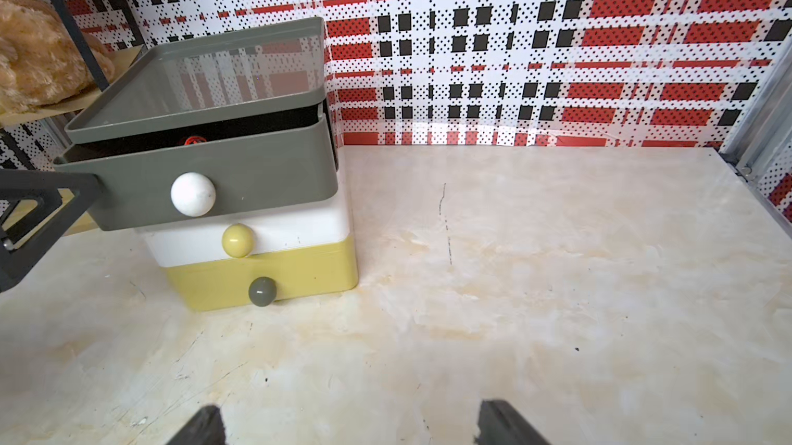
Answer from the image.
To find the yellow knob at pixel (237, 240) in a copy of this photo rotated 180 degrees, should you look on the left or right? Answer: Right
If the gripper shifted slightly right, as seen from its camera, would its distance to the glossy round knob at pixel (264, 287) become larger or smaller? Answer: Larger
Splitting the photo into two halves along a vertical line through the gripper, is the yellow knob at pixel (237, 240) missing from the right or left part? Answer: Right
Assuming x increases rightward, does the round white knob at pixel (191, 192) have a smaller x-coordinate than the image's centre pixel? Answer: Yes
